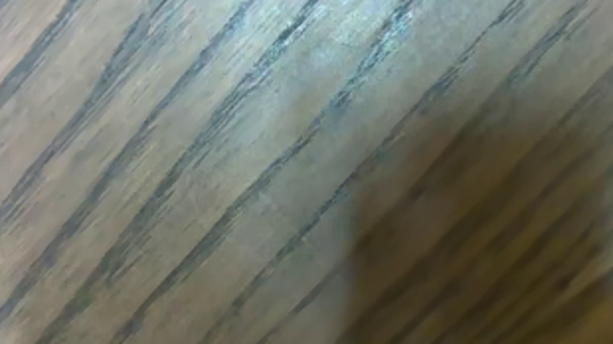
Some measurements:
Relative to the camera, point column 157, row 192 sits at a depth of 0.108 m.
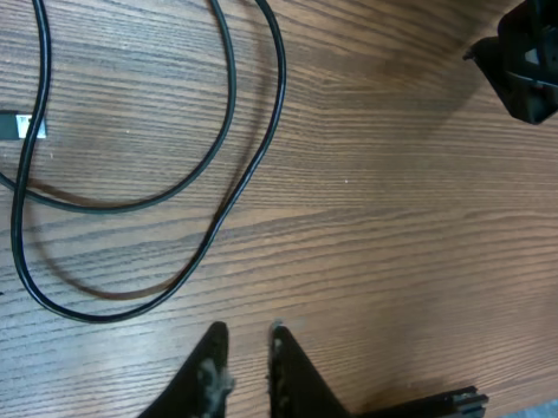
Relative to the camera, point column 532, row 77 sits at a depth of 0.208 m.
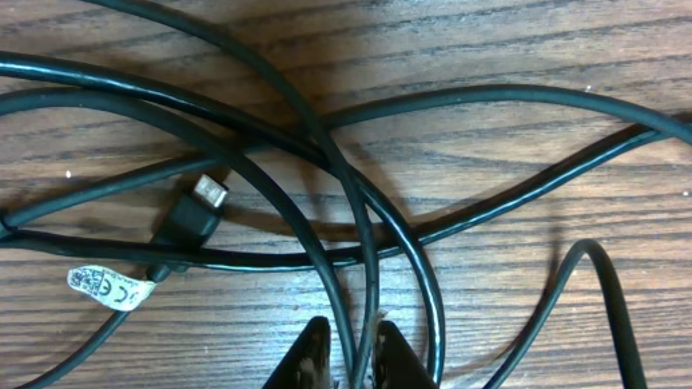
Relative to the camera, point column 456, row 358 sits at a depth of 0.141 m.
